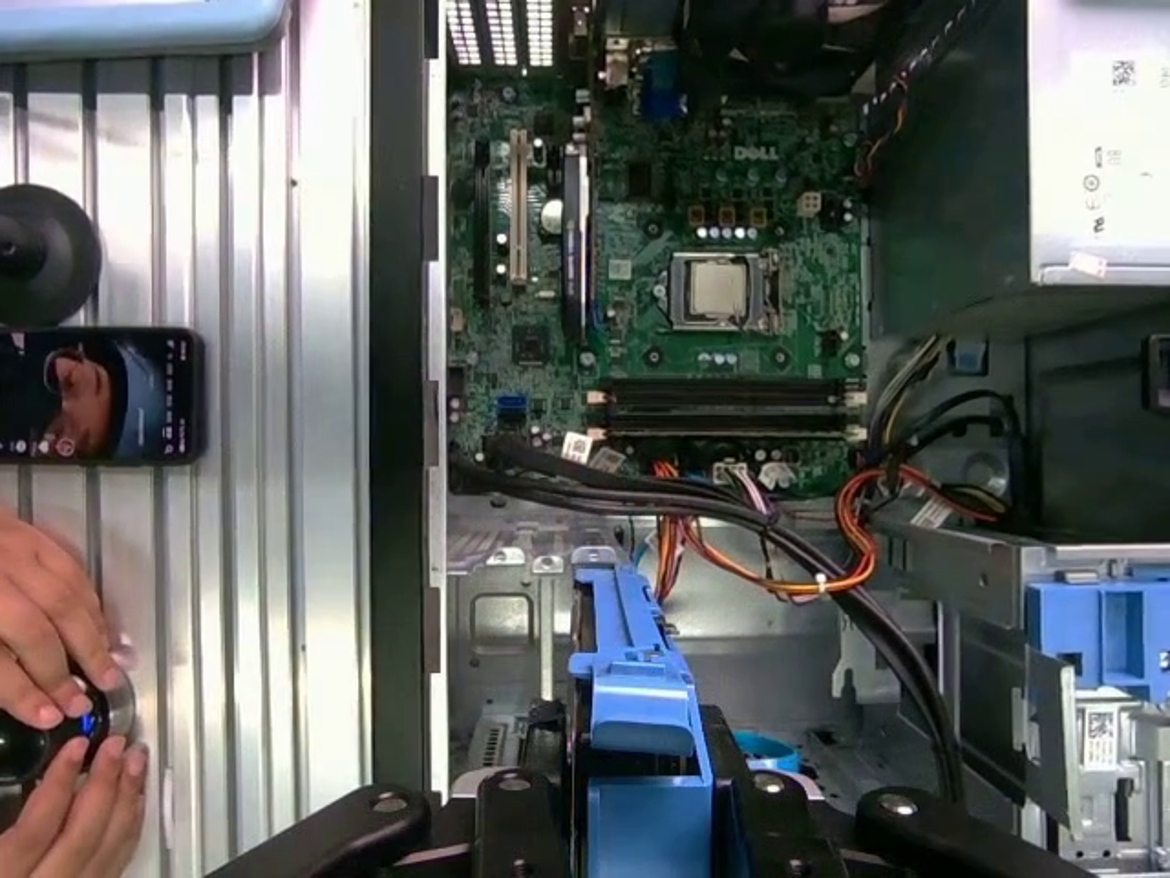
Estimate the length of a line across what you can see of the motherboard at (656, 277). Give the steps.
Physical span: about 22.0 cm
Endpoints: (656, 59), (656, 460)
Span in pixels = 460 - 59 = 401 px
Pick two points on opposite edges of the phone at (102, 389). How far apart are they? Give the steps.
Physical span: about 7.8 cm
Endpoints: (102, 328), (102, 463)
Span in pixels = 463 - 328 = 135 px
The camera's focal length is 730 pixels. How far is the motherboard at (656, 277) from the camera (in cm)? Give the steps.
Depth = focal length * physical span / span in pixels = 730 * 22.0 / 401 = 40.0 cm
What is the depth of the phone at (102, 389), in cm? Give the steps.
Depth = focal length * physical span / span in pixels = 730 * 7.8 / 135 = 42.2 cm
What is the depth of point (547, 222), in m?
0.41
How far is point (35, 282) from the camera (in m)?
0.41
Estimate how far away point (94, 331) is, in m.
0.41
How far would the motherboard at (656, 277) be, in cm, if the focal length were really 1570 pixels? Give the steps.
Depth = focal length * physical span / span in pixels = 1570 * 22.0 / 401 = 86.1 cm
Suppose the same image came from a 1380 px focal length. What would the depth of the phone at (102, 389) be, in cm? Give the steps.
Depth = focal length * physical span / span in pixels = 1380 * 7.8 / 135 = 79.7 cm
